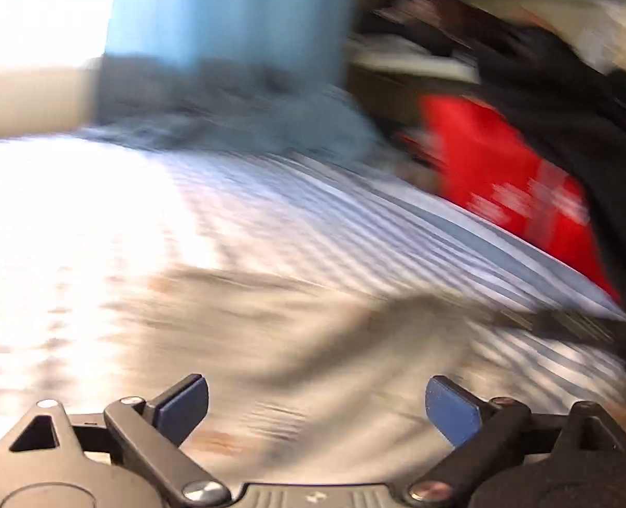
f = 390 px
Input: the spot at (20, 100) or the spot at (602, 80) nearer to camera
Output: spot at (602, 80)
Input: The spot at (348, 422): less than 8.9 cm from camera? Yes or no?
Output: No
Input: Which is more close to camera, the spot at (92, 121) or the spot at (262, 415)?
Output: spot at (262, 415)
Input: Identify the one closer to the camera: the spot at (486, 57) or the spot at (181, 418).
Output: spot at (181, 418)
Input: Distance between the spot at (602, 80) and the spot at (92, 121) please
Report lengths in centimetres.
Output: 140.4
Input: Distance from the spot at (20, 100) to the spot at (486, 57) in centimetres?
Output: 136.4
